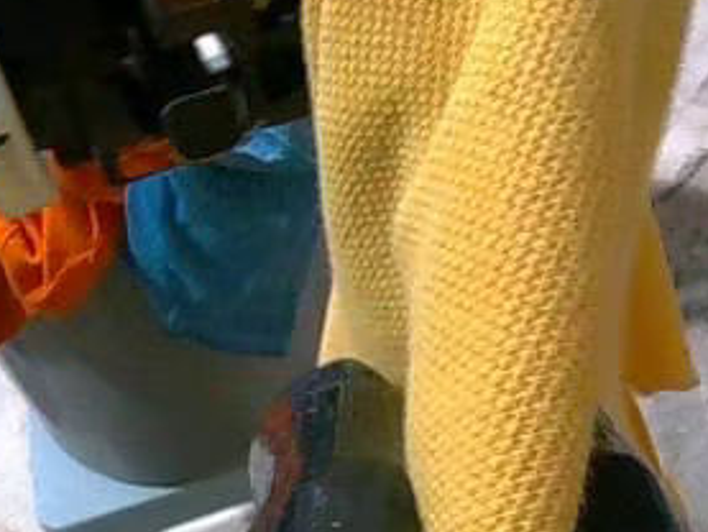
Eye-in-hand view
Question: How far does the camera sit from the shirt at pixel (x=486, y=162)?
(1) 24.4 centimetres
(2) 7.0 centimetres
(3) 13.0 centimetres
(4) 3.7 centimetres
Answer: (2)

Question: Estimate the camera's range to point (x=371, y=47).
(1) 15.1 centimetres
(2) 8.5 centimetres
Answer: (2)

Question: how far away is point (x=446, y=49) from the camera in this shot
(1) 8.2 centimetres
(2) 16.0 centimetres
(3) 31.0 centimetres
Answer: (1)

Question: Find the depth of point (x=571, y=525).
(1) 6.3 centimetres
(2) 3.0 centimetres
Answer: (1)

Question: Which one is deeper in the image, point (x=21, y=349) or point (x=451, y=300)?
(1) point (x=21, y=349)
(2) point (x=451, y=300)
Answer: (1)

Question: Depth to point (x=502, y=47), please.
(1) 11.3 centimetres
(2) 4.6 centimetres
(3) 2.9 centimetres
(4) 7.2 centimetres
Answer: (4)

